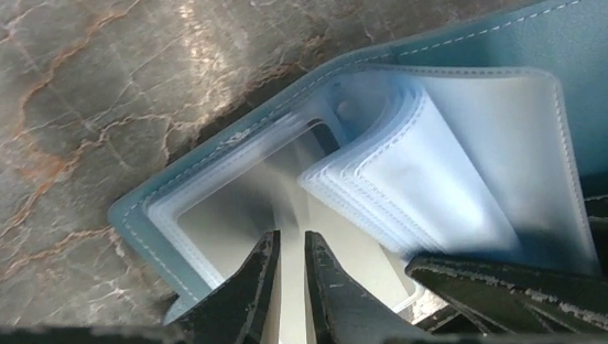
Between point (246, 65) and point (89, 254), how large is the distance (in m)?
0.074

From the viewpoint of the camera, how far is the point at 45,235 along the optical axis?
0.439ft

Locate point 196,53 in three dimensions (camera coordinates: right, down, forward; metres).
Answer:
(-0.031, -0.034, 0.137)

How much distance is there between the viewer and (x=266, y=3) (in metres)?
0.141

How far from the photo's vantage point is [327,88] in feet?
0.449

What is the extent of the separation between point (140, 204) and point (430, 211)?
0.083 metres

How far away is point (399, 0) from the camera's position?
16.1 centimetres

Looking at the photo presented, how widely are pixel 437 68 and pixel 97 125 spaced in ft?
0.299

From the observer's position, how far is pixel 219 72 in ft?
0.464

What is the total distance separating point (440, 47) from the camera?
123 millimetres

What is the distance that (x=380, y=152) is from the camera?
0.117m

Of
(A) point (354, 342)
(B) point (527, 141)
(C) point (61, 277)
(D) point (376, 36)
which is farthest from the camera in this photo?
(D) point (376, 36)

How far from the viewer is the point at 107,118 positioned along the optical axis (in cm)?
13.1

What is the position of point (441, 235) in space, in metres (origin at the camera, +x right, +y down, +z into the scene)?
(0.041, 0.019, 0.141)

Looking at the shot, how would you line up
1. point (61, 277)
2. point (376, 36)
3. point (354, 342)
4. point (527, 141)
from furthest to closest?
point (376, 36) > point (61, 277) > point (527, 141) > point (354, 342)

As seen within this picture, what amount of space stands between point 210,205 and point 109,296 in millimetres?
44

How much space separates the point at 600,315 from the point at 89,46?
14.9 centimetres

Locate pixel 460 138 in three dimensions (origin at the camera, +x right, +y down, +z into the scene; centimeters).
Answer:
(4.0, -0.8, 12.2)

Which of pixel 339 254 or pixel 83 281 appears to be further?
pixel 339 254

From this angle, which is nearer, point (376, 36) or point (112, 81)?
point (112, 81)

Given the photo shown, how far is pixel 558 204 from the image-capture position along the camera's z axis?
0.123 m

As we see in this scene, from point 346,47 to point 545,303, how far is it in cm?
9.7
